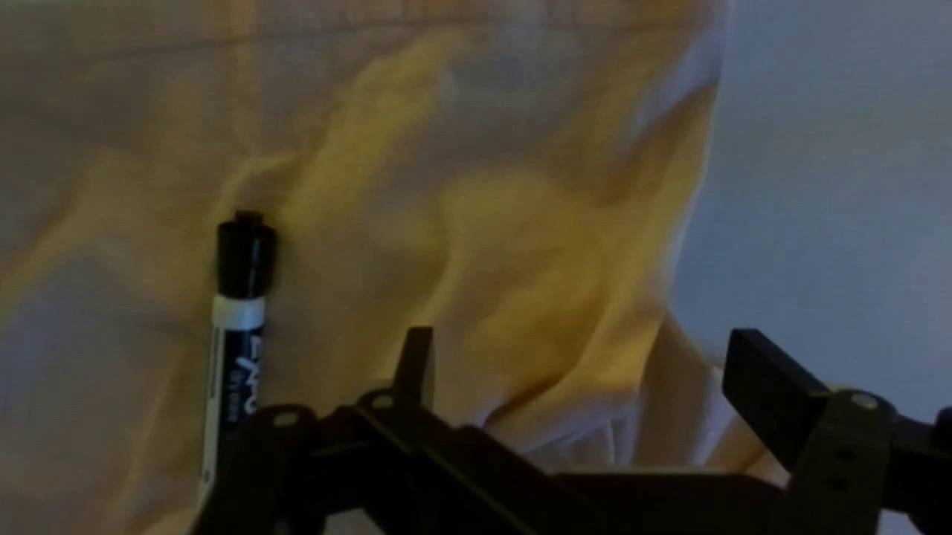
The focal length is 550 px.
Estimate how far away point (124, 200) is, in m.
0.195
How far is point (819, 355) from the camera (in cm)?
18.5
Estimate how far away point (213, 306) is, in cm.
19.2
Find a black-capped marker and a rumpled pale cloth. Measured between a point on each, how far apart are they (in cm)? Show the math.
Black-capped marker: at (236, 348), depth ≈ 19.4 cm
Rumpled pale cloth: at (416, 215), depth ≈ 18.3 cm
Gap in the image plane ≈ 8.0 cm
Depth gap = 19.4 − 18.3 = 1.1 cm
Total distance = √(gap in the image plane² + depth gap²) = √(8.0² + 1.1²) = 8.1 cm
